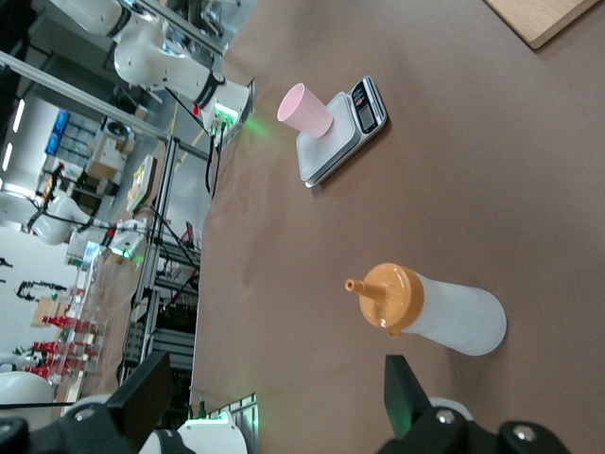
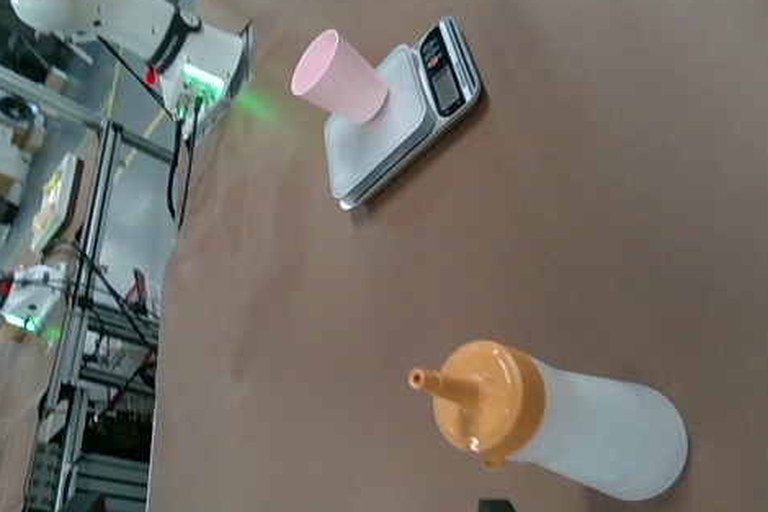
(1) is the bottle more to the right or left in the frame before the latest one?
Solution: right
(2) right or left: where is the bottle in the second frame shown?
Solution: right
